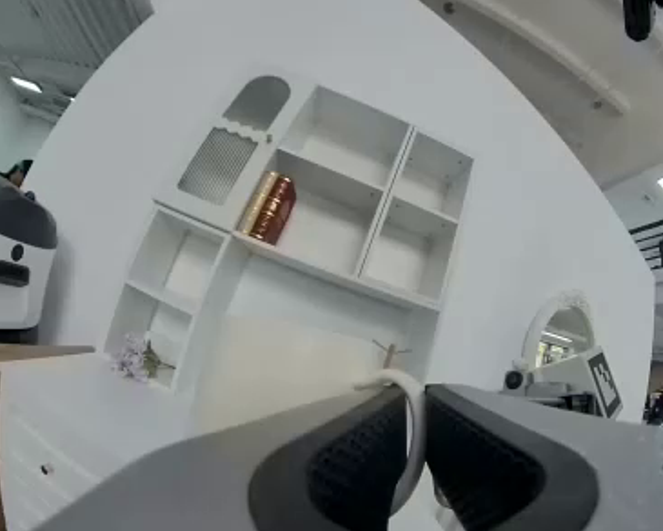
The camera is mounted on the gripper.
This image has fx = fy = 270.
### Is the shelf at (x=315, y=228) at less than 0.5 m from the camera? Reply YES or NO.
NO.

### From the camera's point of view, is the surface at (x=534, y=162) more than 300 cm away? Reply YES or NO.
NO.

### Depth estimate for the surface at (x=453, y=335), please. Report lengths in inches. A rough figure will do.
It's about 38 in away.

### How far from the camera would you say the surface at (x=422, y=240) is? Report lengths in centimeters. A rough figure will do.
Roughly 105 cm.

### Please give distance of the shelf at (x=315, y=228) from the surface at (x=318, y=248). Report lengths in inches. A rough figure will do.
Looks like 3 in.

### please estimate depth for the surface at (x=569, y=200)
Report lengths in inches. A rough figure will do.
Its depth is about 44 in.

